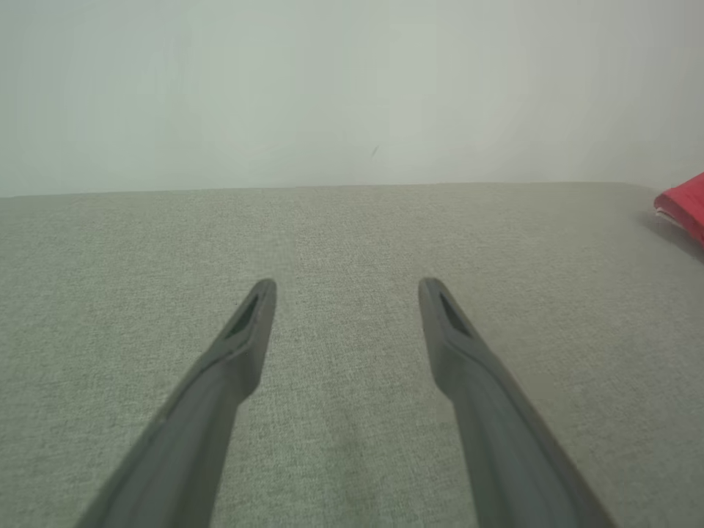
Depth estimate for the point at x=651, y=292, please.
Answer:
roughly 283 mm
Camera distance of the point at x=378, y=439?
Answer:
roughly 163 mm
By what amount is the point at x=377, y=212 deeper than the point at x=555, y=411?
Answer:
roughly 163 mm
Quick one: depth of the point at x=301, y=119?
Answer:
roughly 537 mm
Checking: how far is the point at x=344, y=334 from my camera right now?
Answer:
roughly 209 mm
What's the range from the camera to the point at x=81, y=97?
Answer:
roughly 442 mm
Distance, the point at x=651, y=292 to the point at x=377, y=212?
Answer:
roughly 237 mm
